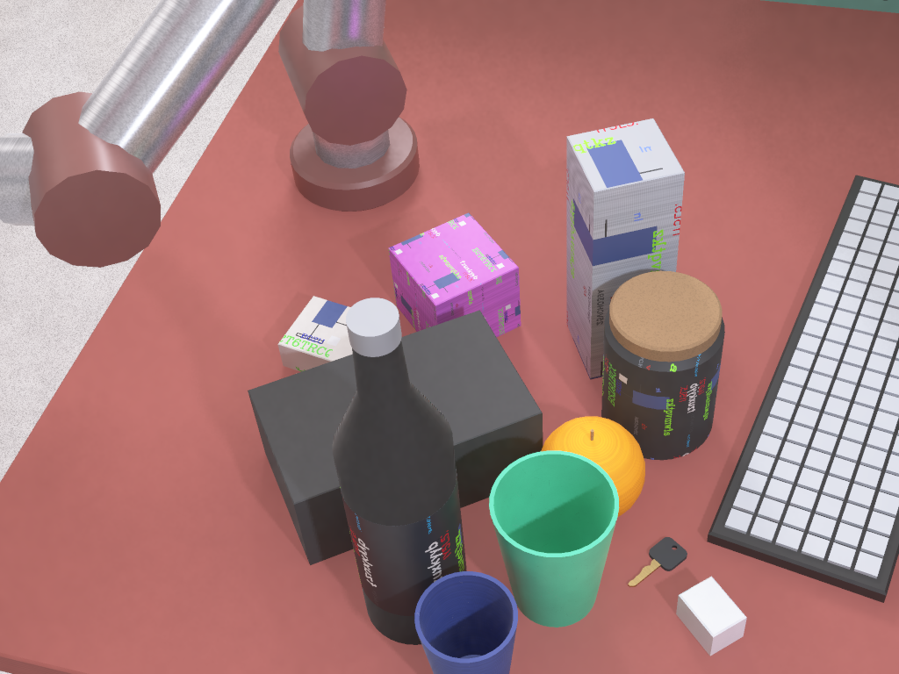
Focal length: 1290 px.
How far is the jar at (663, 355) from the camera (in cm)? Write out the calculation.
Real size ≈ 14.8 cm
Endpoints: (660, 459), (666, 272)
Size in the image = √((666 - 660)² + (459 - 272)²) = 187 px
Distance from the camera = focal length · real size / size in the image = 1290 · 14.8 / 187 = 102.1 cm
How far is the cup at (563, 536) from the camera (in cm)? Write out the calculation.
Real size ≈ 12.5 cm
Endpoints: (539, 452), (586, 615)
Size in the image = √((586 - 539)² + (615 - 452)²) = 170 px
Distance from the camera = focal length · real size / size in the image = 1290 · 12.5 / 170 = 94.9 cm
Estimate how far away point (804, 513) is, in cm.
95.3
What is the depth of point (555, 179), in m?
1.249
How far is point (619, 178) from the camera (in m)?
0.930
